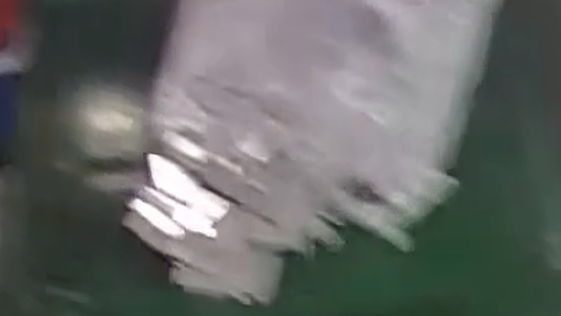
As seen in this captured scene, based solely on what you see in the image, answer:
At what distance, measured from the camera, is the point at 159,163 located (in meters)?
0.472

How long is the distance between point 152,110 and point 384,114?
0.120 m

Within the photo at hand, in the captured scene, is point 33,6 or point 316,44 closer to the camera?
point 316,44

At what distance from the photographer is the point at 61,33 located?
633mm

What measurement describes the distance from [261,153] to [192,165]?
0.035 m

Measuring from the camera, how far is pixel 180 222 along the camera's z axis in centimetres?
45.4

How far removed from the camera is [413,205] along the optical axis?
0.452m

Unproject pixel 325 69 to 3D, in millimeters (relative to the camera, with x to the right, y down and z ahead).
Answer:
(23, -45, 471)

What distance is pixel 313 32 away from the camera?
473 mm

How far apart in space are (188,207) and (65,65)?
24.5 cm

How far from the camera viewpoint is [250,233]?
0.446 metres

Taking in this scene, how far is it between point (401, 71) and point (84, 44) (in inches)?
10.21

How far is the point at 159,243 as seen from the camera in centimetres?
44.7

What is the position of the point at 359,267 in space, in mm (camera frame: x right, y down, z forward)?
(38, 52, 438)

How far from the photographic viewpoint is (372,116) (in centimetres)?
45.9

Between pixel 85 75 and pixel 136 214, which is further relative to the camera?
pixel 85 75

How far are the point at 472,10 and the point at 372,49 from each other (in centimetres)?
7.7

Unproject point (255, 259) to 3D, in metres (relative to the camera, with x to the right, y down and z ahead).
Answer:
(-0.012, 0.048, 0.439)

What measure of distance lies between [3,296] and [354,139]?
0.225 m

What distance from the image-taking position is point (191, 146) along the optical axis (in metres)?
0.459
